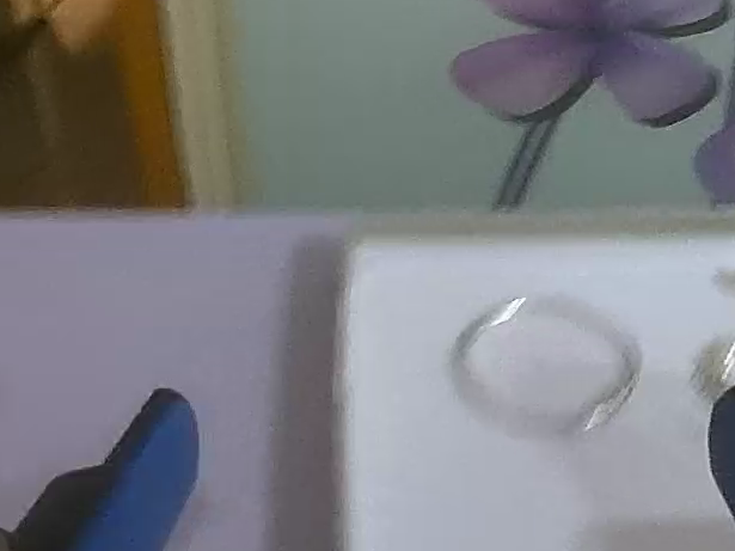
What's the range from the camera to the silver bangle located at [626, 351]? about 0.306 meters
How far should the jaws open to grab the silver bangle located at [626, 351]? about 0.074 meters
